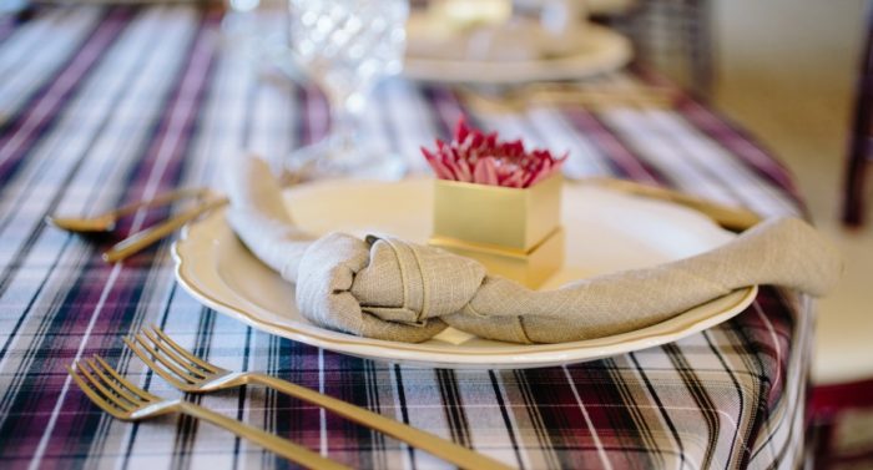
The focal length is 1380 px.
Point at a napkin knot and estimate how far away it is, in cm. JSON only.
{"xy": [369, 288], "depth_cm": 56.5}
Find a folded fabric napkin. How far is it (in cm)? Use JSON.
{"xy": [501, 303], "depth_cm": 57.0}
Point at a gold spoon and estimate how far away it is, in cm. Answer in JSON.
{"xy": [119, 212], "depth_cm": 74.3}
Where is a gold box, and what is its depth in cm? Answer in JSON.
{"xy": [503, 227], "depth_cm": 64.4}
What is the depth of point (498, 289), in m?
0.571
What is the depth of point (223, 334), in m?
0.608
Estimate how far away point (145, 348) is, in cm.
58.7
